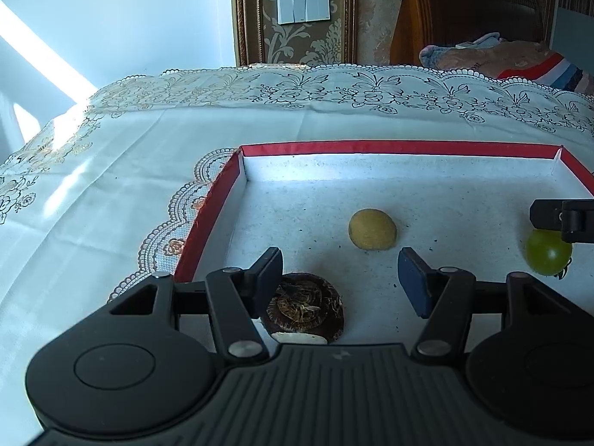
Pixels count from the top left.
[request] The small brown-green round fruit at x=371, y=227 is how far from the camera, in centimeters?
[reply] 19.9 cm.
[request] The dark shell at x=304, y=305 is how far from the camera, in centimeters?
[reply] 14.7 cm.
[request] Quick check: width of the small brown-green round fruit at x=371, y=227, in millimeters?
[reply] 30 mm.
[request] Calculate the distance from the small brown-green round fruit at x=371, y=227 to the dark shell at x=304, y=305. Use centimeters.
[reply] 7.0 cm.
